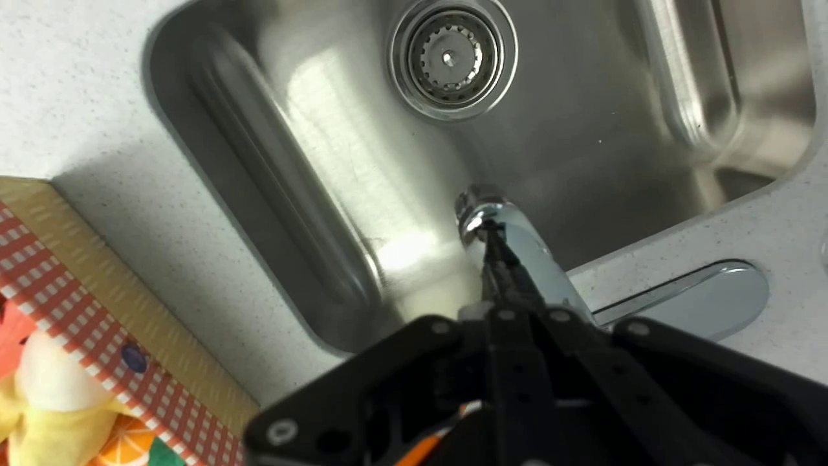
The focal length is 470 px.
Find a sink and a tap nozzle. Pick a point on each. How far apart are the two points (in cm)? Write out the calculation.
Sink: at (582, 130), depth ≈ 45.7 cm
Tap nozzle: at (533, 255), depth ≈ 19.5 cm
Gap across the image ≈ 15.6 cm
Depth gap = 45.7 - 19.5 = 26.2 cm
Total distance = √(gap across the image² + depth gap²) = √(15.6² + 26.2²) = 30.5 cm
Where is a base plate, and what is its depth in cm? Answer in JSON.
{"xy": [705, 298], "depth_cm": 34.0}
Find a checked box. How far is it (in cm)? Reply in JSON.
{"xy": [130, 304], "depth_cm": 29.8}
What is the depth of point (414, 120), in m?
0.454
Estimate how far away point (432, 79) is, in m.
0.450
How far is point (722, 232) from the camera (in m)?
0.333
